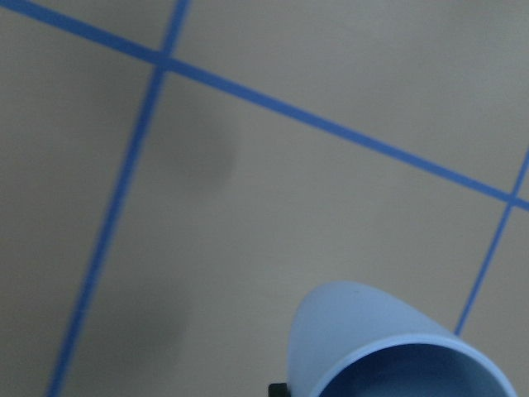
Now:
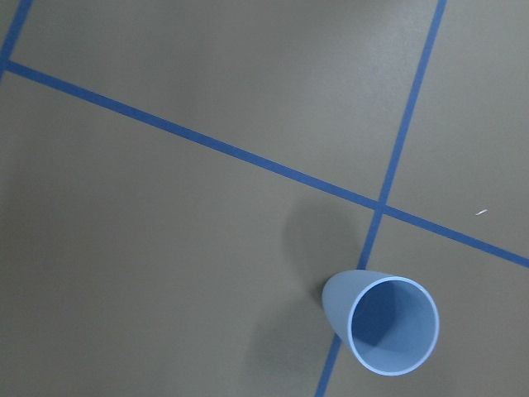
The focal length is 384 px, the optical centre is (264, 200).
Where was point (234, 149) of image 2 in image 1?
[386, 152]
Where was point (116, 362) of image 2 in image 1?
[274, 368]
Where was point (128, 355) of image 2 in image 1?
[284, 360]
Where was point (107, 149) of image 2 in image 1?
[264, 159]
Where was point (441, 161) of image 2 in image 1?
out of view
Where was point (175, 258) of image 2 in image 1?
[328, 267]
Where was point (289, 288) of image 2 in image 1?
[425, 284]
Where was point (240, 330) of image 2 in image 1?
hidden
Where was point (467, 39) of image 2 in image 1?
out of view
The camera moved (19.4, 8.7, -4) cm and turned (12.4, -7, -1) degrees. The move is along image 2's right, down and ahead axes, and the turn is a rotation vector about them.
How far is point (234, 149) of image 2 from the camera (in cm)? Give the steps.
Match in image 1: (386, 152)
Lens distortion: small
Without the rotation = (386, 152) rotated by (-12.4, 7, 1) degrees = (440, 238)
Parallax in x = 440 - 234 = 206 px
Pixels from centre = 440 - 264 = 176 px
Depth = (focal length * move right - pixels from centre * move ahead) / parallax = (384 * 19.4 - 176 * (-4)) / 206 = (7449.6 - (-704)) / 206 = 8153.6 / 206 = 39.6 cm
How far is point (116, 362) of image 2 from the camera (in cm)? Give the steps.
Match in image 1: (274, 368)
Lens distortion: small
Without the rotation = (274, 368) rotated by (-12.4, 7, 1) degrees = (322, 483)
Parallax in x = 322 - 116 = 206 px
Pixels from centre = 322 - 264 = 58 px
Depth = (focal length * move right - pixels from centre * move ahead) / parallax = (384 * 19.4 - 58 * (-4)) / 206 = (7449.6 - (-232)) / 206 = 7681.6 / 206 = 37.3 cm
